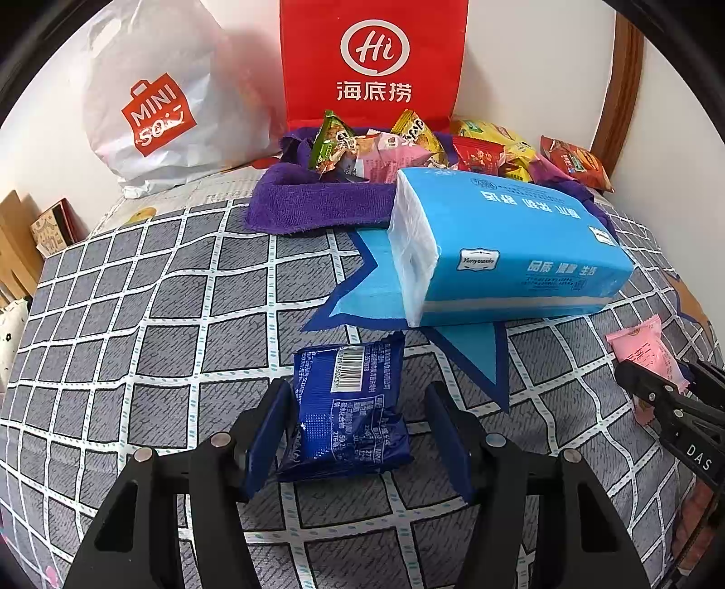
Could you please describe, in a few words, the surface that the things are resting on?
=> Grey cloth with a white grid pattern
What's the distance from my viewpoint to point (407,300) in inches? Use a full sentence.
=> Point (407,300) sits 5.9 inches from the camera.
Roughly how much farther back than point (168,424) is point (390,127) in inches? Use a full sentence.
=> Seen from the camera, point (390,127) lies further off than point (168,424) by about 8.0 inches.
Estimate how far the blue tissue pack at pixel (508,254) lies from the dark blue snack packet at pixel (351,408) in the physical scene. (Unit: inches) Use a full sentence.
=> Taking depth into account, the dark blue snack packet at pixel (351,408) and the blue tissue pack at pixel (508,254) are 3.6 inches apart.
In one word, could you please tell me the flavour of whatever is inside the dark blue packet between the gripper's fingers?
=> Unknown
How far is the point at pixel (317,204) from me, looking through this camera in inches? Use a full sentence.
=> The range from the camera to the point at pixel (317,204) is 6.9 inches.
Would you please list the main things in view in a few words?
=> Snack packets, blue tissue pack, purple cloth, red bag, white bag, grippers
